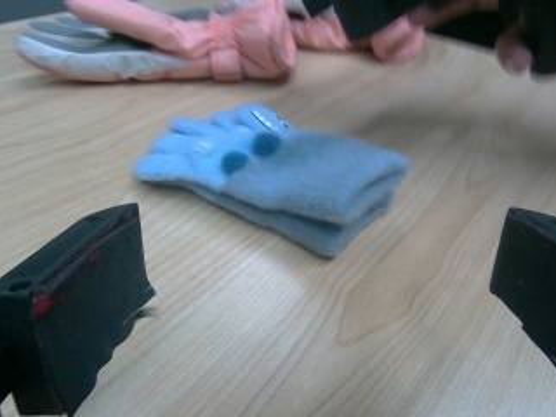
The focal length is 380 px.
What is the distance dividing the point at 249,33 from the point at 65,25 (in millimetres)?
144

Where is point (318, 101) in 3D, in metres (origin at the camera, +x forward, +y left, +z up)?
(0.285, -0.031, 0.081)

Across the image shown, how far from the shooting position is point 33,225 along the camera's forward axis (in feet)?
0.59

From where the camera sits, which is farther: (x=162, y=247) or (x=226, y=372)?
(x=162, y=247)

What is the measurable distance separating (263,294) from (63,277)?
98 millimetres

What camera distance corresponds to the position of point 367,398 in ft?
0.41

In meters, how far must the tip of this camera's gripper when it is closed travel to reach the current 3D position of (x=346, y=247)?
0.07

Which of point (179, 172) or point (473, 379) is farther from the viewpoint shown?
point (179, 172)

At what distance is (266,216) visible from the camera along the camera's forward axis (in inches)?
7.00

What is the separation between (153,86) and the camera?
11.67 inches

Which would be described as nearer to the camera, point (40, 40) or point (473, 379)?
point (473, 379)

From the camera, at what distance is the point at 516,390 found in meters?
0.13

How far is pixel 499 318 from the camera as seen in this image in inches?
5.80

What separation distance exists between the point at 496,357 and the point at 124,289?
0.427 feet

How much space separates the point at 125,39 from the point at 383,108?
202mm

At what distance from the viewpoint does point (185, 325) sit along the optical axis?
142 millimetres

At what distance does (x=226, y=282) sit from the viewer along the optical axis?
0.16m

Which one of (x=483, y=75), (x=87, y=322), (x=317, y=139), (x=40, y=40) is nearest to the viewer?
(x=87, y=322)

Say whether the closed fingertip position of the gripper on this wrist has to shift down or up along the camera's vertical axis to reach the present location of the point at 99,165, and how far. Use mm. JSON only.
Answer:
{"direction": "up", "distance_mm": 32}

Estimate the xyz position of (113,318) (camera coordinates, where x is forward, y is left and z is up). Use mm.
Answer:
(78, 34, -23)

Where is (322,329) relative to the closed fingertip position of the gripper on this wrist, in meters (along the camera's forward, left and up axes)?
(0.029, -0.006, -0.038)

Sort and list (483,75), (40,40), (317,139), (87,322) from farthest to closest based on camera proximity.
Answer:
1. (483,75)
2. (40,40)
3. (317,139)
4. (87,322)

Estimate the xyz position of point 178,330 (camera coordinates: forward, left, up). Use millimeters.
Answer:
(140, 37, -45)

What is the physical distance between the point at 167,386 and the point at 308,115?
0.20m

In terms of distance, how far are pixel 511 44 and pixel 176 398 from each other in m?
0.23

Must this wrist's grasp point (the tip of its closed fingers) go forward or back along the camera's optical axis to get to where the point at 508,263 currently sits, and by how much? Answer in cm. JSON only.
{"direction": "back", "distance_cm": 2.5}

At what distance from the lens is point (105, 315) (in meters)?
0.07
